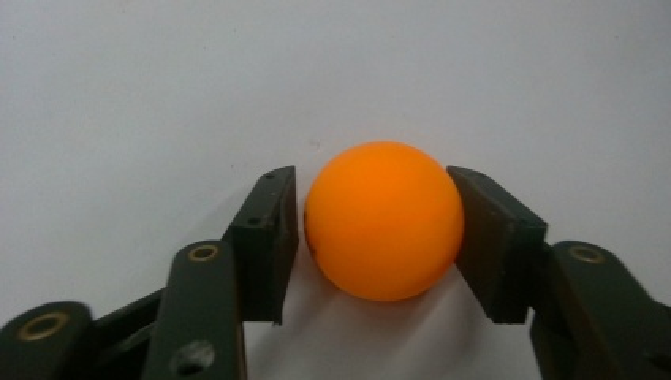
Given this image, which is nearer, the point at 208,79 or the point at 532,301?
the point at 532,301

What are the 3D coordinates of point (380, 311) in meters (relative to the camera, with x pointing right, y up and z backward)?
(0.013, -0.035, -0.098)

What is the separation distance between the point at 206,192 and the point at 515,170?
10.6 cm

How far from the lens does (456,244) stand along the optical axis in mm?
81

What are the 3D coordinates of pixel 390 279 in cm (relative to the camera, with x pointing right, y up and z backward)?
(1.2, -2.0, -7.7)

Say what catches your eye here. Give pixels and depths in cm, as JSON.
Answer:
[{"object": "ball", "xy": [383, 219], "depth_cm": 7.6}]

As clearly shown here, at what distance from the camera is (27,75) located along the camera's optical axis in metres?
0.14

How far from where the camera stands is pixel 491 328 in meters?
0.10

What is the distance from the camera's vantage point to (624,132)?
125mm

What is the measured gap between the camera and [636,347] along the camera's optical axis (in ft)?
0.16

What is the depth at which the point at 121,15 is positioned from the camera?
157 mm

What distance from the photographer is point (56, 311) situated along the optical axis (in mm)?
57

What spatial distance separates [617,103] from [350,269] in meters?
0.13

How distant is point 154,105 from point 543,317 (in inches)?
5.62

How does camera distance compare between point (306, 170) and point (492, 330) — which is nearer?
point (492, 330)

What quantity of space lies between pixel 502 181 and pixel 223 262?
3.73 inches

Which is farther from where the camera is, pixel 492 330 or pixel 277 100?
pixel 277 100

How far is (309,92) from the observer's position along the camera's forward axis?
13.5 centimetres
